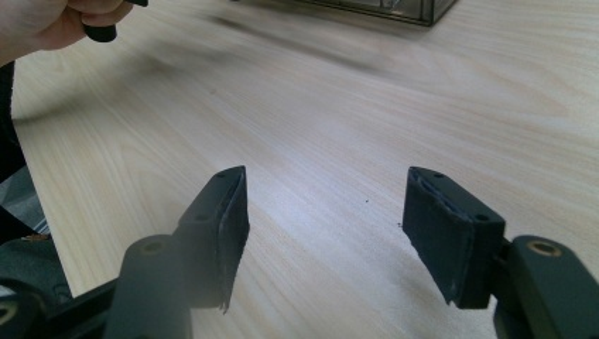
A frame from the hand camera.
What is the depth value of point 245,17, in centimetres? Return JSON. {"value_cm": 29.4}
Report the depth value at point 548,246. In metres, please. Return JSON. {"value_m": 0.064}
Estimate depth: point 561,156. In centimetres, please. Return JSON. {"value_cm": 13.7}
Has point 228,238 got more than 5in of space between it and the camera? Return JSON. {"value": false}
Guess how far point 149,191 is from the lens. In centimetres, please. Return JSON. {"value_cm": 20.3}
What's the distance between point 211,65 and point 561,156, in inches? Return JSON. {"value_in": 9.7}
